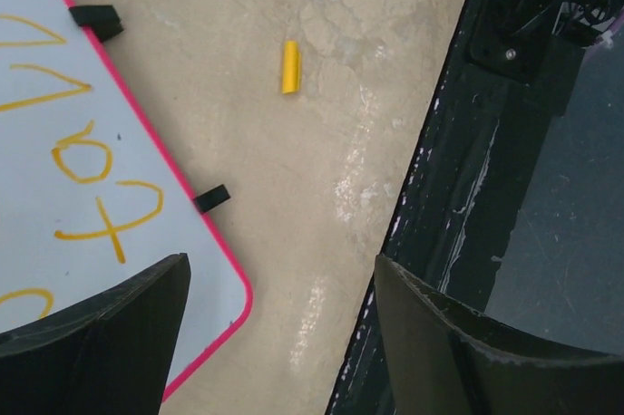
For the orange-yellow strokes seen at (110, 159) to be centred across the width of the image, it must move to the right.
In this picture, the board seen at (0, 189) is positioned, with respect to the black base rail seen at (454, 207), to the left.
the board seen at (0, 189) is the destination; in depth from the camera, the black base rail seen at (454, 207) goes closer
